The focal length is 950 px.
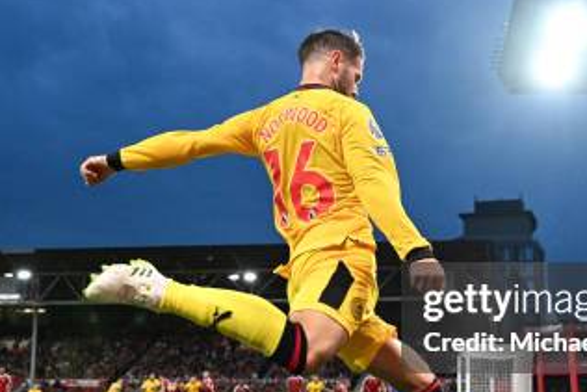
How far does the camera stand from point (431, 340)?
3712 cm

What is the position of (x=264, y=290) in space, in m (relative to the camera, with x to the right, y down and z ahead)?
(-1.44, 4.73, 47.35)

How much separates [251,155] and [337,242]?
789 mm

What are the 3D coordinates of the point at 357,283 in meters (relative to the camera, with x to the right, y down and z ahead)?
(0.28, 0.38, 4.16)

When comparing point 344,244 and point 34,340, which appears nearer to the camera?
point 344,244

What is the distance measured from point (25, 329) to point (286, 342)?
53.4 meters

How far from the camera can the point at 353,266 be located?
4.14 meters

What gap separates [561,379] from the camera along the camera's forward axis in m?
47.4

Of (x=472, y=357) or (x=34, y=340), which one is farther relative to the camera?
(x=34, y=340)

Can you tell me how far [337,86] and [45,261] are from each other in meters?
45.5

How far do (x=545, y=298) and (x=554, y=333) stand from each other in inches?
65.4

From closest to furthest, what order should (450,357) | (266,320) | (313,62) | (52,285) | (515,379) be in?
(266,320) → (313,62) → (515,379) → (450,357) → (52,285)

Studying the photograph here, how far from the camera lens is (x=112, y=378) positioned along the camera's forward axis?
49667 millimetres

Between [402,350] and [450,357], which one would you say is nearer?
[402,350]

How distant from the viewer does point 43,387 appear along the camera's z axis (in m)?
46.4

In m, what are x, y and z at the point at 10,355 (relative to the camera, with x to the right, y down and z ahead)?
(-15.71, 8.86, 52.70)

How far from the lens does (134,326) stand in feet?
177

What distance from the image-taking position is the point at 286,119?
4.43m

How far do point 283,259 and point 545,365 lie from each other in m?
16.6

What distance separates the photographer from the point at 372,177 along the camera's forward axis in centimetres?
412

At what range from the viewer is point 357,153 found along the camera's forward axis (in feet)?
13.7

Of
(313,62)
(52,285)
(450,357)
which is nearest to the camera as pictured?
(313,62)

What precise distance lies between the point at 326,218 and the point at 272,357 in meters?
0.73
